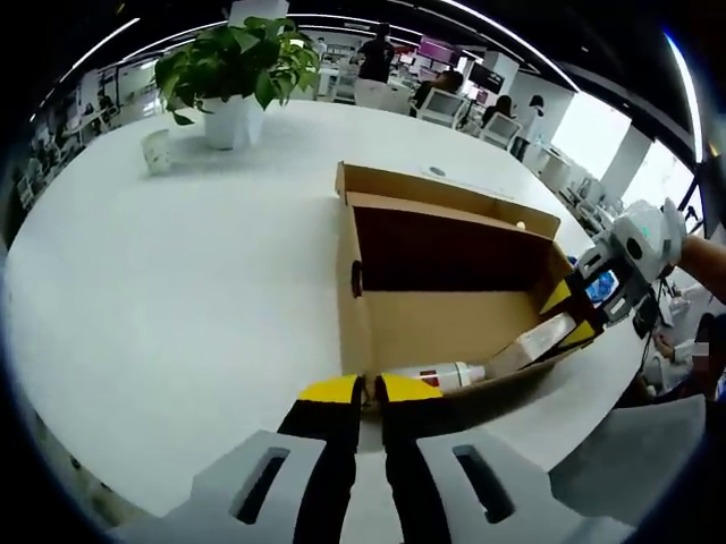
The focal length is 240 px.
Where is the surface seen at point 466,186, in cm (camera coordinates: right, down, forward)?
(22.4, -19.7, 50.9)

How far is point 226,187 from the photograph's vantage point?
32.3 cm

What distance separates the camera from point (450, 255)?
10.12 inches

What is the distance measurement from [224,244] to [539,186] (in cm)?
106.6

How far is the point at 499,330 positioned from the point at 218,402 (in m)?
0.308

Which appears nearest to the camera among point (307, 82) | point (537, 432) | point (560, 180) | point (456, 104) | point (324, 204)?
point (537, 432)

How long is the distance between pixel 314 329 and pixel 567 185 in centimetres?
524.5

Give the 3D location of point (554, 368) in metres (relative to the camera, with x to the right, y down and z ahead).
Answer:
(0.251, 0.136, 0.238)

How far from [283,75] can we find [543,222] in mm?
530

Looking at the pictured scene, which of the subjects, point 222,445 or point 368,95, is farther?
point 368,95

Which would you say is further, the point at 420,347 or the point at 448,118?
the point at 448,118

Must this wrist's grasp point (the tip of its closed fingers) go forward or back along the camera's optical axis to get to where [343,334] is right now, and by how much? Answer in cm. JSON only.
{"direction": "forward", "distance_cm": 8.3}

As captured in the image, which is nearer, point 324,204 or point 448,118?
point 324,204

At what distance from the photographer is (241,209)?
0.975ft

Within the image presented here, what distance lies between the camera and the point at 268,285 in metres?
0.234

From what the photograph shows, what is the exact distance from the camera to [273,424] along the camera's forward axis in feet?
0.499

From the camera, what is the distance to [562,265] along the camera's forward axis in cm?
25.1

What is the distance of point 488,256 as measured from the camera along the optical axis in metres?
0.268

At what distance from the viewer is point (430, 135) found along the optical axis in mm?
747

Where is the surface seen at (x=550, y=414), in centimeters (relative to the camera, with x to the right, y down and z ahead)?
(22.2, 17.9, 19.4)

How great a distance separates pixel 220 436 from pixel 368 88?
2969 mm

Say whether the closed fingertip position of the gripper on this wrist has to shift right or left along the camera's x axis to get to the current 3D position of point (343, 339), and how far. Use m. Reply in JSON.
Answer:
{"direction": "left", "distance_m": 0.023}

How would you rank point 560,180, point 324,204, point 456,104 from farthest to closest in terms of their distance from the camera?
point 560,180, point 456,104, point 324,204

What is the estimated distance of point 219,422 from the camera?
5.43 inches

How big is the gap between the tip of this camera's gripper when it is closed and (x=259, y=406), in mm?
114

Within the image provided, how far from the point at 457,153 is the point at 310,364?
2.453 ft

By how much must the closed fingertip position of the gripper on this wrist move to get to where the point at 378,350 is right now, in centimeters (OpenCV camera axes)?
(0.9, 2.4, 8.9)
